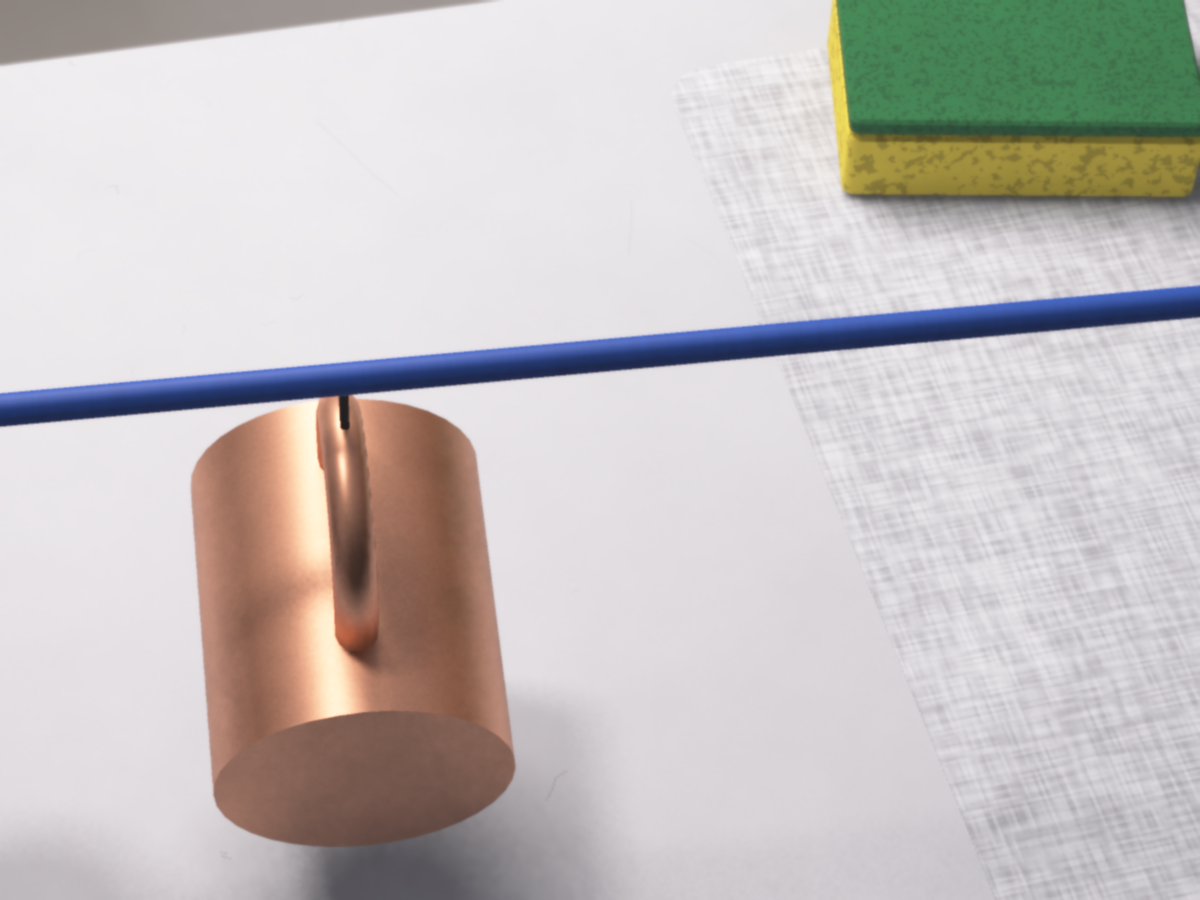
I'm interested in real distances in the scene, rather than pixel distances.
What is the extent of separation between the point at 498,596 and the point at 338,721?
0.518 ft

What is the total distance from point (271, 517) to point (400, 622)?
41 mm

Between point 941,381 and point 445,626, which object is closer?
point 445,626

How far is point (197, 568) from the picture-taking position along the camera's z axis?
0.796 meters

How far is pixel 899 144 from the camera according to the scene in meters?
0.984

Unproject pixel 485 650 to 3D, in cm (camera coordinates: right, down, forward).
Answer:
(-2.6, 4.6, 77.2)

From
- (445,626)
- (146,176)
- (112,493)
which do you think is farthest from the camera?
(146,176)

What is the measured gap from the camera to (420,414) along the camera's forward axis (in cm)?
79.3

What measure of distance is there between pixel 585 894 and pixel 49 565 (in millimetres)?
175

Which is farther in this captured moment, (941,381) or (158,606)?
(941,381)

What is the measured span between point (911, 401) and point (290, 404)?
174 mm

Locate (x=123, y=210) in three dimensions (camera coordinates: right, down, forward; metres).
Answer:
(-0.139, -0.070, 0.987)

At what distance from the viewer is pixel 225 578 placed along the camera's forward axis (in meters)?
0.776

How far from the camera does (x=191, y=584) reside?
0.899 m

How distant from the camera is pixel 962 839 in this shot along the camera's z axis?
85.5 cm

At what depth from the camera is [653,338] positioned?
0.734 metres

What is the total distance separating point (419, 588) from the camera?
76.5 centimetres

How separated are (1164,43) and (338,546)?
0.379 m

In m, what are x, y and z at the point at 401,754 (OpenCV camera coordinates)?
(-0.045, 0.069, 0.764)

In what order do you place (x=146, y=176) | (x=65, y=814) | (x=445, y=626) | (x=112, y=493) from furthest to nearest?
(x=146, y=176), (x=112, y=493), (x=65, y=814), (x=445, y=626)

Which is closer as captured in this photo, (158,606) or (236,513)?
(236,513)

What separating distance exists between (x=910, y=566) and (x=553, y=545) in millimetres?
96

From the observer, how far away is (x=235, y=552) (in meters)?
0.776
